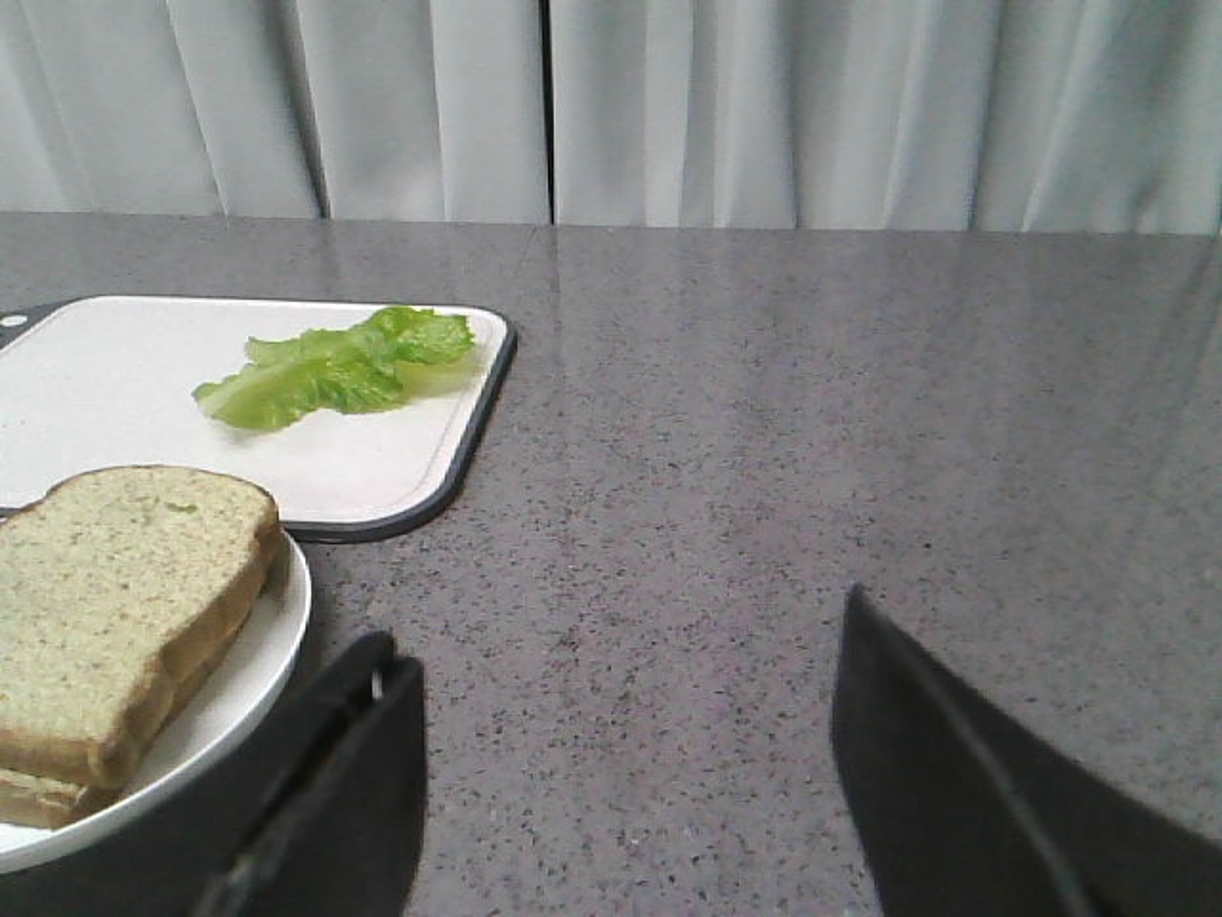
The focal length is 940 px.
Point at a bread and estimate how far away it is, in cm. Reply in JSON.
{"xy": [134, 572], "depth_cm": 34.7}
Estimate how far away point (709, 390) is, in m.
0.55
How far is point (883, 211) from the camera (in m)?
0.77
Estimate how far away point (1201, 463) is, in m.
0.47
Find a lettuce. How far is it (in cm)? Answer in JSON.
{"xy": [340, 371], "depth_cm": 51.9}
